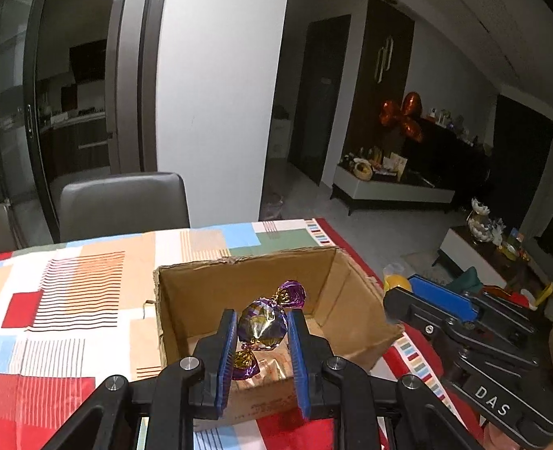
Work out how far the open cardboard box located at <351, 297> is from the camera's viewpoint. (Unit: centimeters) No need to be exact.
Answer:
30 cm.
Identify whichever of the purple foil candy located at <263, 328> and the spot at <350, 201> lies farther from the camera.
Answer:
My answer is the spot at <350, 201>.
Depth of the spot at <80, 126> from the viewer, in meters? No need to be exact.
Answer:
Around 2.22 m.
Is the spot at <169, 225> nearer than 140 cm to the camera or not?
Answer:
yes
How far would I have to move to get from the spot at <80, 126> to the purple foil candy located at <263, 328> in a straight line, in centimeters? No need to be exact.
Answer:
Roughly 344 cm.
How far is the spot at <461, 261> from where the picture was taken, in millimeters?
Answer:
Approximately 1555 mm.
